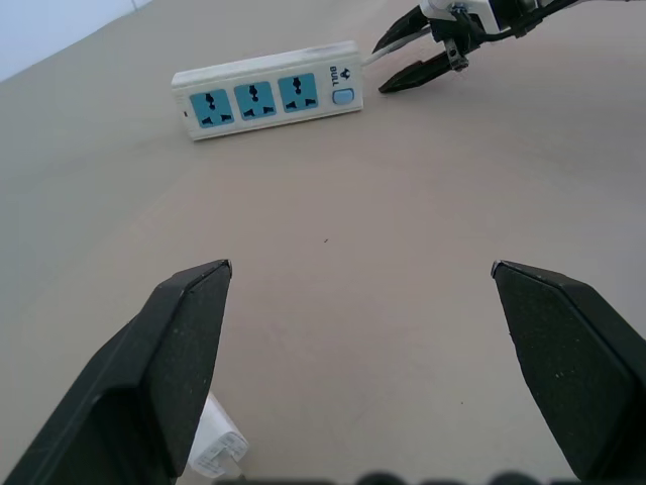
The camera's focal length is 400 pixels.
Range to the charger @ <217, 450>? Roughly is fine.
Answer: 19 cm
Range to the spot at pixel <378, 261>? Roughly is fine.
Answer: 27 cm
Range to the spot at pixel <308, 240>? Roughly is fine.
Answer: 29 cm
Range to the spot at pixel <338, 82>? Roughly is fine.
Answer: 36 cm
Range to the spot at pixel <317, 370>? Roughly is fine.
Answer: 23 cm
